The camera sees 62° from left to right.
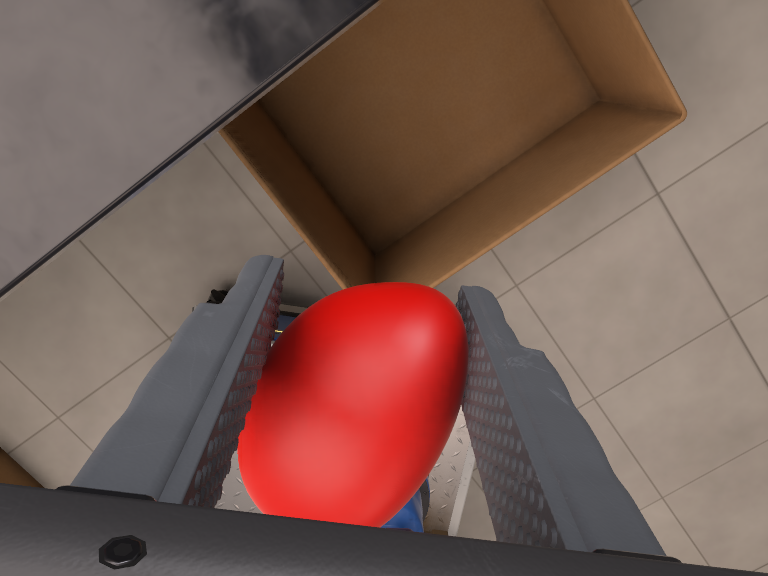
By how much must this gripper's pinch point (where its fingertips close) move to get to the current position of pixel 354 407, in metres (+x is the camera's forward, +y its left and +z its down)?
(-0.045, 0.002, 0.025)

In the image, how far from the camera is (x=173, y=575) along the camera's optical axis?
6.5 centimetres

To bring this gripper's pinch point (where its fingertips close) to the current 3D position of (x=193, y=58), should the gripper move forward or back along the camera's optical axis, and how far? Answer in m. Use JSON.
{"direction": "forward", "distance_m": 0.213}

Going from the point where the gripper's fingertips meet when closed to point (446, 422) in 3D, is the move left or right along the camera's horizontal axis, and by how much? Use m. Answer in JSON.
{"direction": "right", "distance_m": 0.022}

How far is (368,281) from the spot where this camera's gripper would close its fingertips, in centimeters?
86.0

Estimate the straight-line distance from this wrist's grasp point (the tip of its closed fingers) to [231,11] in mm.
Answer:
289

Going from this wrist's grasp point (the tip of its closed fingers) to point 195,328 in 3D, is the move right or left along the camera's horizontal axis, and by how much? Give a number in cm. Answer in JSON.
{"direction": "left", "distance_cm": 3.7}

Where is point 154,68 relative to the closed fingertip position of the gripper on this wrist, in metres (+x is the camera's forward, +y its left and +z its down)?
(0.215, 0.146, -0.151)

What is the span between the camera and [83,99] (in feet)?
1.407

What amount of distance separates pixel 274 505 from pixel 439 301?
0.072 metres

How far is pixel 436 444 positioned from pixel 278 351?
50mm

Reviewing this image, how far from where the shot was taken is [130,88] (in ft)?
1.400

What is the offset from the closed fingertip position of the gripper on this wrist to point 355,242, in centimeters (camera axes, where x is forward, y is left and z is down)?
(95.8, 4.7, -8.9)

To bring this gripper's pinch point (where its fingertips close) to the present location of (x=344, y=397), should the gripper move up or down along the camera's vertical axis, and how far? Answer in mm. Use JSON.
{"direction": "down", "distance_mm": 22}

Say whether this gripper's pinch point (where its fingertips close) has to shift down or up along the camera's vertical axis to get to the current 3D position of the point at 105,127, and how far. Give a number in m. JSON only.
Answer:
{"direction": "up", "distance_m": 0.115}

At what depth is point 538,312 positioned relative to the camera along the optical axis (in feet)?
4.287

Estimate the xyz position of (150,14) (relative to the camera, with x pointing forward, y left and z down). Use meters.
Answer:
(0.412, 0.150, -0.176)

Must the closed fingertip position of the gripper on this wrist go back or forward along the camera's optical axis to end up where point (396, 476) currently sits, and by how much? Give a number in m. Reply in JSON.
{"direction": "back", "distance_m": 0.043}

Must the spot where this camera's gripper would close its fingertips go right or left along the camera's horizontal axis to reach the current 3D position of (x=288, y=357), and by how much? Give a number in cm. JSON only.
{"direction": "left", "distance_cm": 2.1}

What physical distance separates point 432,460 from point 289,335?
5.2 centimetres
